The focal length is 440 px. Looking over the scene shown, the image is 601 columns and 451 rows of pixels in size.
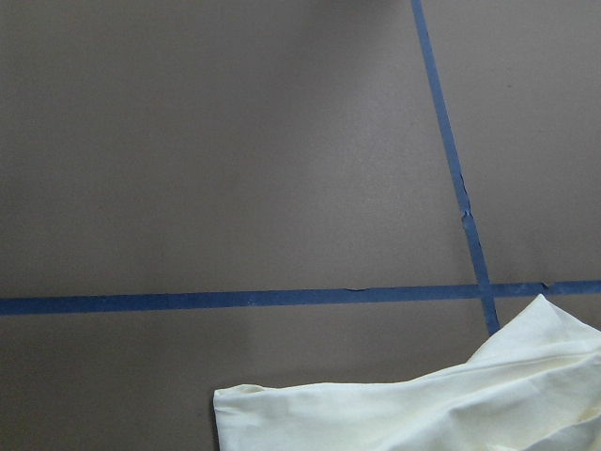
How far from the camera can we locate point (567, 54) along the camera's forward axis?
16.61 inches

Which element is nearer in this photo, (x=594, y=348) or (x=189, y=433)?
(x=189, y=433)

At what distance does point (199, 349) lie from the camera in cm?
26.3

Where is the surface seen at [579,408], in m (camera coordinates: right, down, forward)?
(0.181, 0.117, 0.282)

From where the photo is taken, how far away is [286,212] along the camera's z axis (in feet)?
1.01

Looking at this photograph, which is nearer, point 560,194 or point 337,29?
point 560,194

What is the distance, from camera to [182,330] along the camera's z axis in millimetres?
266

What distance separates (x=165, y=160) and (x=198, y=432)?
17.9cm

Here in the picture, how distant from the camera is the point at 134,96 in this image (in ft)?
1.07

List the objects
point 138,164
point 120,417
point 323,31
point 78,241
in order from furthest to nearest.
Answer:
point 323,31
point 138,164
point 78,241
point 120,417

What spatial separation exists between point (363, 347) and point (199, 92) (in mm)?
222

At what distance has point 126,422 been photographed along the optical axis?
0.798 feet

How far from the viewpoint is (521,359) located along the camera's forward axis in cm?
28.9

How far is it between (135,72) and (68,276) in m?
0.16

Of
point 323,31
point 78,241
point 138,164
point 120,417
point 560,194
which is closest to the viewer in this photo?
point 120,417

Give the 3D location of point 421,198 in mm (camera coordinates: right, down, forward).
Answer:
(91, -22, 331)

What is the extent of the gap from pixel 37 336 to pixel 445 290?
10.23 inches

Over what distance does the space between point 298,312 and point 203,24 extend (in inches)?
9.83

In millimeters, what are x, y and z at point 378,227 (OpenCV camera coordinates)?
(56, 0, 316)

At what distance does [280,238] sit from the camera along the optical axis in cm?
29.9

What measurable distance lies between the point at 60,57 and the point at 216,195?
0.16 metres

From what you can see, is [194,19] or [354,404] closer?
[354,404]

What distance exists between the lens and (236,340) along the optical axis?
269 millimetres
